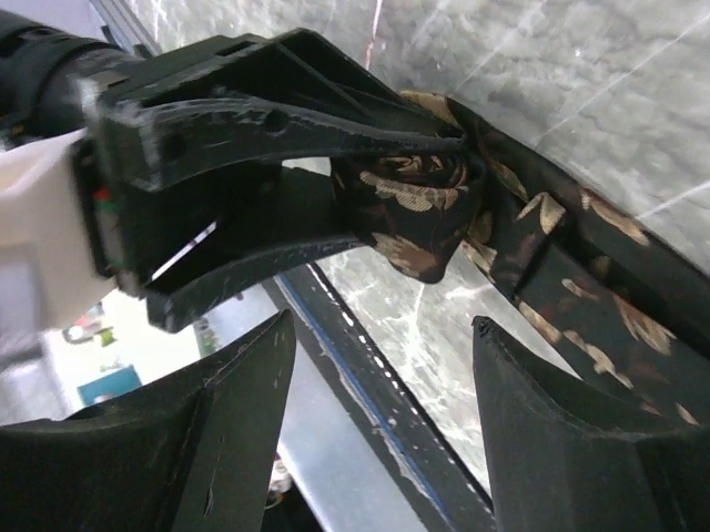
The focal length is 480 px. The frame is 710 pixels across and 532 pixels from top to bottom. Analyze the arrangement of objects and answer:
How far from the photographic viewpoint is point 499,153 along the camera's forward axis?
18.1cm

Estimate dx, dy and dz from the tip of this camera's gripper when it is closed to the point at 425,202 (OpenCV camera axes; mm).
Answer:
(16, -40, 15)

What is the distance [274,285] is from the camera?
0.475m

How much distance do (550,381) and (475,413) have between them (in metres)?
0.199

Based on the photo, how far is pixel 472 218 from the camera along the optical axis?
7.31 inches

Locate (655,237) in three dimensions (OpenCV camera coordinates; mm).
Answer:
(93, -9, 140)

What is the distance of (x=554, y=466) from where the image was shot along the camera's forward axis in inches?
2.53

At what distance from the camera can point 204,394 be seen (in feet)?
0.284

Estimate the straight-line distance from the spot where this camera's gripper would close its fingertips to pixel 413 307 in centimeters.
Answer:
13.8

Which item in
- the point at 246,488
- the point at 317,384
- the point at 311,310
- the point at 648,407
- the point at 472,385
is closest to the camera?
the point at 246,488

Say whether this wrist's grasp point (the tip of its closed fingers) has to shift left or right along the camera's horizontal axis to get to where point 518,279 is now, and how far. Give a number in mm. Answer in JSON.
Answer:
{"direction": "right", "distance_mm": 55}

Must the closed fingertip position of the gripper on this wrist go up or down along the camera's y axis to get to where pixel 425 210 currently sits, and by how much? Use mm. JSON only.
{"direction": "up", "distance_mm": 37}

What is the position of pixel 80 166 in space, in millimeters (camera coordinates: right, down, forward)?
(-76, -28, 141)

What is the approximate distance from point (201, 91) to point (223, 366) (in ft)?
0.288

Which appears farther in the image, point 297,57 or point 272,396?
point 297,57

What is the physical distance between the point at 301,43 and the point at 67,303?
123mm

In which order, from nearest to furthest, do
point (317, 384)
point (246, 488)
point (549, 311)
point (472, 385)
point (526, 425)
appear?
1. point (526, 425)
2. point (246, 488)
3. point (549, 311)
4. point (472, 385)
5. point (317, 384)

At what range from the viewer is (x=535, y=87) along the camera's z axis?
16.0 cm

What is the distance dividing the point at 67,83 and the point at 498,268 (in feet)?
0.551

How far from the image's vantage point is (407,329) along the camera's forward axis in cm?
30.0

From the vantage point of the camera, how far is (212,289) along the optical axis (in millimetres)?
177

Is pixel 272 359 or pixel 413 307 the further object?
pixel 413 307

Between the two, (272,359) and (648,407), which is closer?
(272,359)

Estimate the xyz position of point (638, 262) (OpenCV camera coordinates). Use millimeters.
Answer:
(90, -1, 145)

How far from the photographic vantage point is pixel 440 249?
0.598 ft

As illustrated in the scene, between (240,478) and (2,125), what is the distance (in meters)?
0.151

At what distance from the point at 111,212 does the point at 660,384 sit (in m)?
0.178
